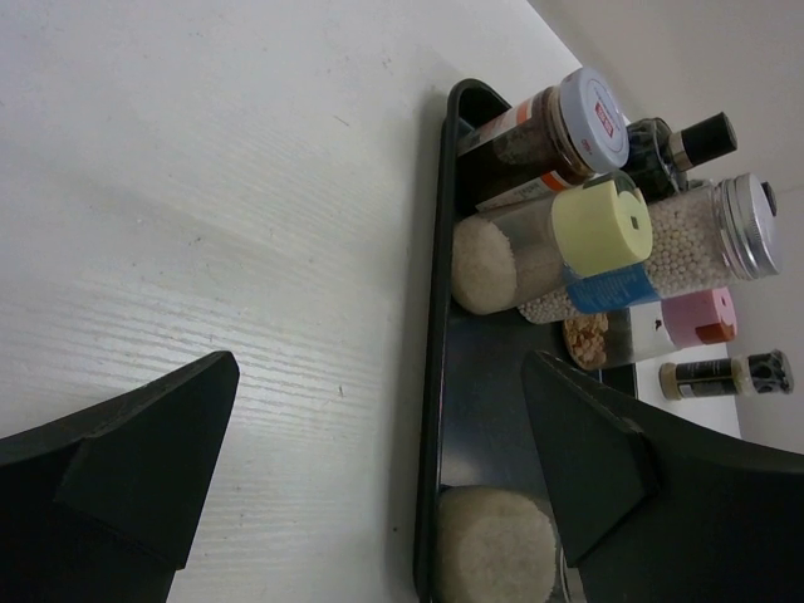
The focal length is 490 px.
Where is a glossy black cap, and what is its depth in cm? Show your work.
Location: (710, 138)
Endpoints: (701, 122), (716, 157)
Apparent size = sqrt((716 - 701)**2 + (157 - 122)**2) = 38 px
Actual size ~ 2.3 cm
Distance = focal length * actual size / apparent size = 490 * 2.3 / 38 = 29.7 cm
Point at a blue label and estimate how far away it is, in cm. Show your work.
Location: (623, 288)
Endpoints: (572, 301), (648, 282)
Apparent size = sqrt((648 - 572)**2 + (301 - 282)**2) = 78 px
Actual size ~ 4.8 cm
Distance = focal length * actual size / apparent size = 490 * 4.8 / 78 = 30.2 cm
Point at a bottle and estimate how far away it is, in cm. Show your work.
Location: (562, 137)
Endpoints: (462, 196), (619, 107)
Apparent size = sqrt((619 - 462)**2 + (196 - 107)**2) = 180 px
Actual size ~ 10.8 cm
Distance = focal length * actual size / apparent size = 490 * 10.8 / 180 = 29.4 cm
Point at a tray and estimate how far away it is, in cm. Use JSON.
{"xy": [475, 426], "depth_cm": 29.4}
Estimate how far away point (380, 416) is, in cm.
24.8
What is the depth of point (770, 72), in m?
0.56
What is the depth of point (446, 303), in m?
0.27
